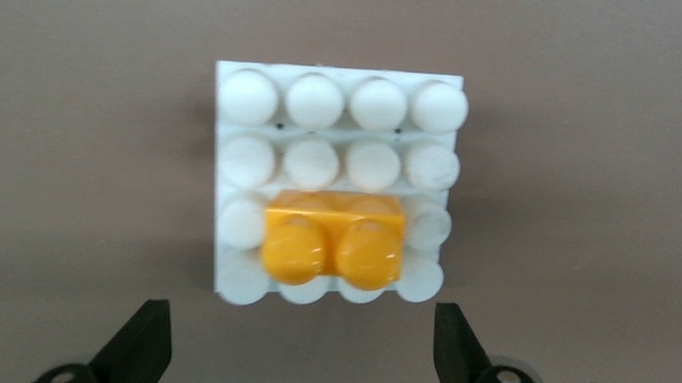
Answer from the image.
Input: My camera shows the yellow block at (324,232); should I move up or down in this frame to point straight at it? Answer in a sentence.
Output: In the gripper's camera frame, the direction toward the yellow block at (324,232) is up.
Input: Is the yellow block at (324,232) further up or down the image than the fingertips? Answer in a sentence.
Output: The yellow block at (324,232) is further up in the image.
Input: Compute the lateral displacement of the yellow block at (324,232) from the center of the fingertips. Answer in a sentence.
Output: The lateral offset of the yellow block at (324,232) from the gripper fingertips is 0.7 centimeters to the right.
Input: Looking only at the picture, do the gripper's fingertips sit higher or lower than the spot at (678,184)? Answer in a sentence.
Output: The gripper's fingertips are lower in the picture.
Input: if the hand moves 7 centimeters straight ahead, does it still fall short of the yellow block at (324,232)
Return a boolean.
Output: False
